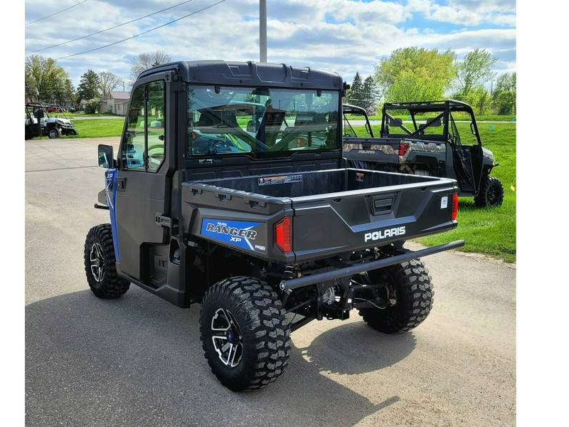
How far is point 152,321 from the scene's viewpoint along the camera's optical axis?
5.12 m

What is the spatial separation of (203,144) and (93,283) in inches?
86.5

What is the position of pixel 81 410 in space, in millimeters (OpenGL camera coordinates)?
(-1311, -1269, -3619)

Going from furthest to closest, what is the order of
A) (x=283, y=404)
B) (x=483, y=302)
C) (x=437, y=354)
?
1. (x=483, y=302)
2. (x=437, y=354)
3. (x=283, y=404)

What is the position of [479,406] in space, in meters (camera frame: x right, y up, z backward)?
(1.27, -1.25, -3.71)

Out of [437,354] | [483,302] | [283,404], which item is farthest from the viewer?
[483,302]

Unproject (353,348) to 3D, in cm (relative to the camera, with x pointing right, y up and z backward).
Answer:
(55, -109, -459)

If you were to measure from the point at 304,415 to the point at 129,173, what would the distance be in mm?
2641

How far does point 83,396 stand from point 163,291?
111cm

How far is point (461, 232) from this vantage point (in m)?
8.73

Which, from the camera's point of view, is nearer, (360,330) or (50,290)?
(360,330)

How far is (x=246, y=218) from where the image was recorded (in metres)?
3.62

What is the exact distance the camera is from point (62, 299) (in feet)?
18.8

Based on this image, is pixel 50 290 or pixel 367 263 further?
pixel 50 290

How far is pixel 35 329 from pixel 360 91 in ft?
189

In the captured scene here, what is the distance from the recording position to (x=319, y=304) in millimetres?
4176

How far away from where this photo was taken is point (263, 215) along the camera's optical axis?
349cm

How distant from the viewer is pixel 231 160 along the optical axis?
15.4 ft

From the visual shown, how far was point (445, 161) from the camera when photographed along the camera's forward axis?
401 inches

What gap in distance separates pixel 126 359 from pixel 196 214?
4.16 feet

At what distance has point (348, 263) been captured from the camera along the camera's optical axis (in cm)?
404

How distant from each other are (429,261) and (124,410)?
15.2ft

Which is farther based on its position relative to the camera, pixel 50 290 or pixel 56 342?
pixel 50 290
